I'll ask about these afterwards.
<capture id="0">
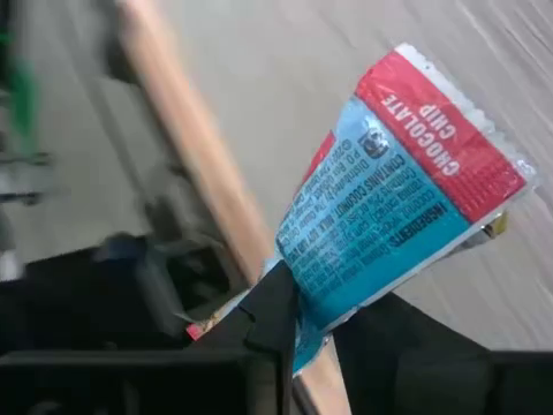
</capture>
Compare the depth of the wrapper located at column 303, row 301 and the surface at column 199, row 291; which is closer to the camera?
The wrapper located at column 303, row 301

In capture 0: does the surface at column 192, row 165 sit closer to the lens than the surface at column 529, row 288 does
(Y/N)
N

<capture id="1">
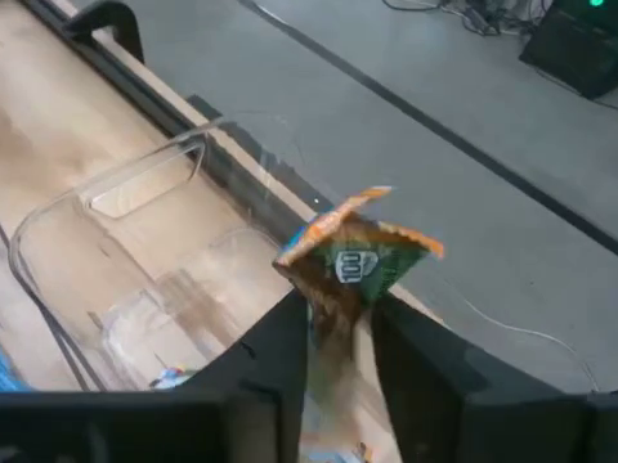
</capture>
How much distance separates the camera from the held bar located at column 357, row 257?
9.6 cm

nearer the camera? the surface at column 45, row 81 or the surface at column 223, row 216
The surface at column 223, row 216

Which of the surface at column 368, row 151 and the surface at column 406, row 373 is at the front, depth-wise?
The surface at column 406, row 373

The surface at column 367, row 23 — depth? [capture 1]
220.8 cm

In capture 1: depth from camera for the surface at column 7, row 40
44.2 cm

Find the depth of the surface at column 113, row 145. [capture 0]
34.5 cm

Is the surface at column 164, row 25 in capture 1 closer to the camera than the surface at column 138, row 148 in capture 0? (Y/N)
N

